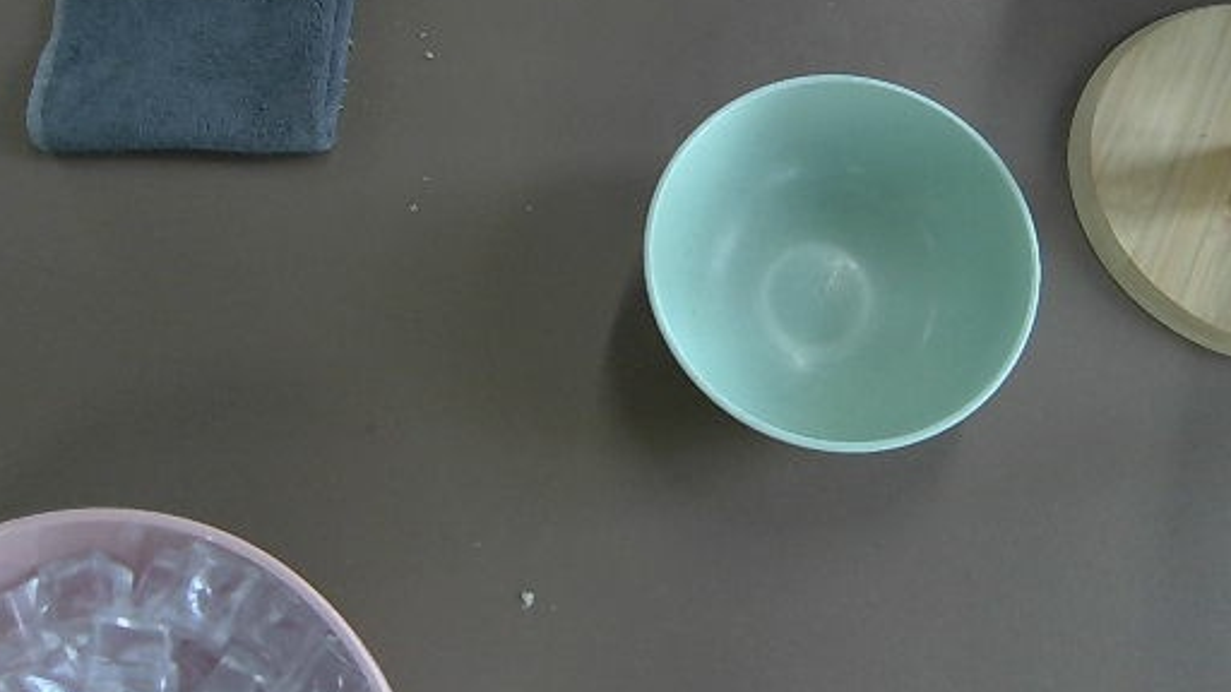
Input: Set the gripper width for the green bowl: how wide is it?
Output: approx. 0.134 meters
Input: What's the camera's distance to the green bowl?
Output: approx. 0.427 meters
